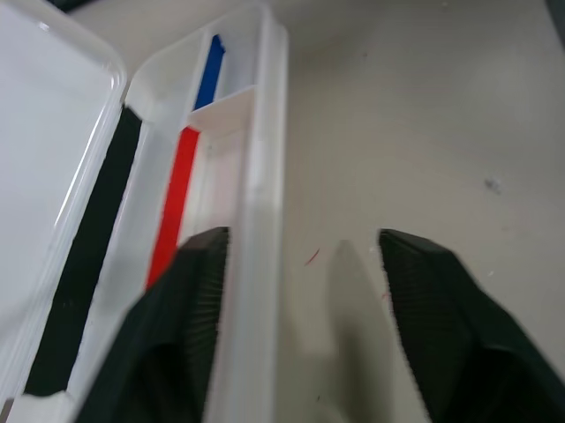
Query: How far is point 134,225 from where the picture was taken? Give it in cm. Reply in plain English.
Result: From the lens, point 134,225 is about 16.2 cm away.
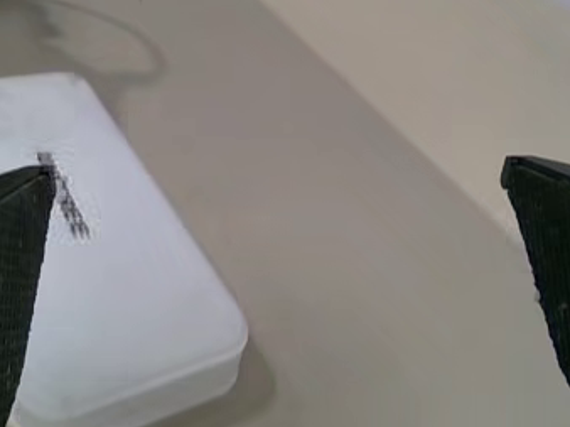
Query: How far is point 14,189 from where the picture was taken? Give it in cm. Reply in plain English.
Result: From the lens, point 14,189 is about 8.2 cm away.
